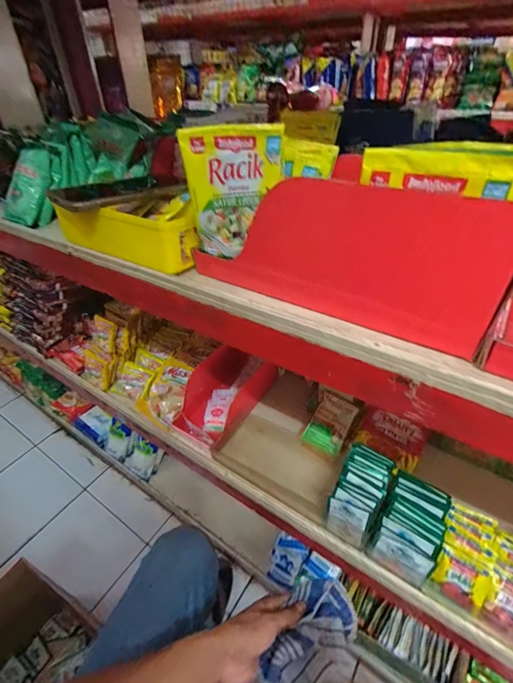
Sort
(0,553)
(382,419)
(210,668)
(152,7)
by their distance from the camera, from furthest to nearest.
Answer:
(152,7) > (0,553) > (382,419) > (210,668)

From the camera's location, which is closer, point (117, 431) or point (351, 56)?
point (117, 431)

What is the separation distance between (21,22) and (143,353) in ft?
2.31

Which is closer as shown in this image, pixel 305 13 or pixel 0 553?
pixel 0 553

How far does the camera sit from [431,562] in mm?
455

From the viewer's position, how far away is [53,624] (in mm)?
817

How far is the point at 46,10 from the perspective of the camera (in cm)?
73.1

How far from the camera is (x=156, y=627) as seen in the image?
1.468 feet

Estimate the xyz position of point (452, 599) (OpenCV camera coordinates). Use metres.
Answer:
(0.272, 0.359, 0.471)

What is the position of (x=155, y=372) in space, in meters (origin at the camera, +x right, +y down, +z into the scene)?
(-0.237, 0.073, 0.795)

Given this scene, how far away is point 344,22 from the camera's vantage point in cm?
156.0

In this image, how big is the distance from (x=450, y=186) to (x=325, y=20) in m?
1.85

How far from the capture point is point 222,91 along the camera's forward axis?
5.618ft

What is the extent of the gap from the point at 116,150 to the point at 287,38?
5.203 feet

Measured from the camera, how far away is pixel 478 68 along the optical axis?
1355 millimetres

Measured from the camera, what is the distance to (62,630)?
0.81 meters

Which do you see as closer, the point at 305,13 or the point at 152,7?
the point at 305,13

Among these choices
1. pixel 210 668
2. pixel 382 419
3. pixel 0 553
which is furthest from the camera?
pixel 0 553

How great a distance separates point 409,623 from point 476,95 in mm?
1836

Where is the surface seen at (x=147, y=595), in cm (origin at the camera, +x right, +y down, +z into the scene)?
(-15.2, 35.5, 47.3)

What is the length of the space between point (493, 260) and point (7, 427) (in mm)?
1694

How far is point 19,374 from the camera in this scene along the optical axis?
1279 mm

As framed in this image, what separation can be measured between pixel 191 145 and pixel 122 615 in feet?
1.94
